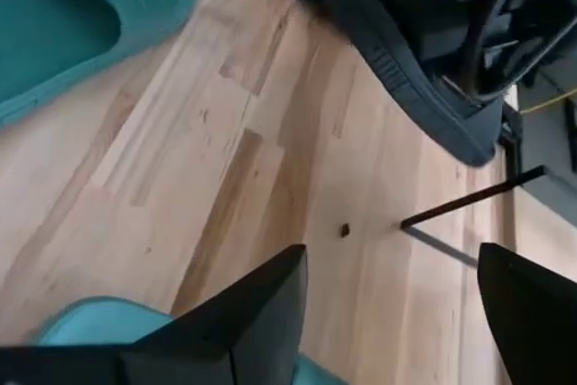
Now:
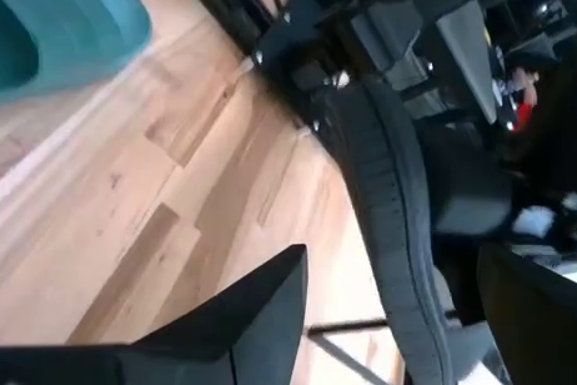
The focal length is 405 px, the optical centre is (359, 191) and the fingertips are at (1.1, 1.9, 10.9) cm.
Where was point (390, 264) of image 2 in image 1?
[401, 93]
